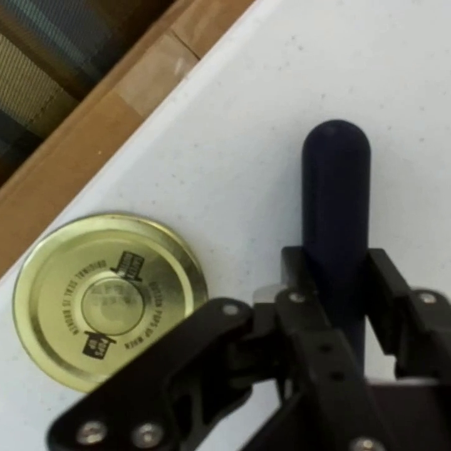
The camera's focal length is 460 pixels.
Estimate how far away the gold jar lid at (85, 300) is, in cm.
16.0
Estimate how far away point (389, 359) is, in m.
0.20
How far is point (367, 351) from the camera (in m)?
0.19
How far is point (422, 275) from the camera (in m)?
0.19
